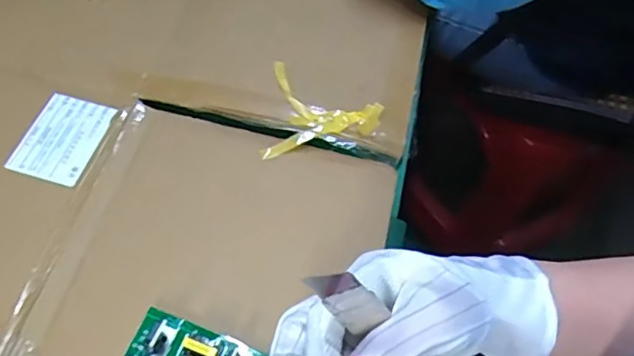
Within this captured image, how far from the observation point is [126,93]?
412mm

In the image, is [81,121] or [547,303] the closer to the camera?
[547,303]

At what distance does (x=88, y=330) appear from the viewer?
331mm

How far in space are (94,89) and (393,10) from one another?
0.254 m

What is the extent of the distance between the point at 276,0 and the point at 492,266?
0.285 meters

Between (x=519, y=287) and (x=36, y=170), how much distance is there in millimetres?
315

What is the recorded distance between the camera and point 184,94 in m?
0.410

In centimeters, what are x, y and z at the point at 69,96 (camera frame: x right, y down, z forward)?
(-18.4, -6.0, 40.5)

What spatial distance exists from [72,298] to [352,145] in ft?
0.689

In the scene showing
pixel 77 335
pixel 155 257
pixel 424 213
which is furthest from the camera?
pixel 424 213

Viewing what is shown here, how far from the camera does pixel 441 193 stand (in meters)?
1.055

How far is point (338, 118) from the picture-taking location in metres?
0.407

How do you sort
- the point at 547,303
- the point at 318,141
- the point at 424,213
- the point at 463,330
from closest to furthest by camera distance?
1. the point at 463,330
2. the point at 547,303
3. the point at 318,141
4. the point at 424,213

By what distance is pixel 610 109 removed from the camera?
0.743 metres

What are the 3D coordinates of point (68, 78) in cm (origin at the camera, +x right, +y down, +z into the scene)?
(-19.1, -7.7, 42.0)

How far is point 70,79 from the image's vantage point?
1.374 feet

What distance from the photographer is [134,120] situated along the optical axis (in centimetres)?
39.9

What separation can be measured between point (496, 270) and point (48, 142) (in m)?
0.309

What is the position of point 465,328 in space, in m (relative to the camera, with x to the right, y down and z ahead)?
(0.069, 0.070, 0.255)

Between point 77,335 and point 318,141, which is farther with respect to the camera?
point 318,141

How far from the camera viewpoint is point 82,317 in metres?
0.333

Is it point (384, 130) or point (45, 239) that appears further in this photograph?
point (384, 130)

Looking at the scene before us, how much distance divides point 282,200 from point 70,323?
0.154m
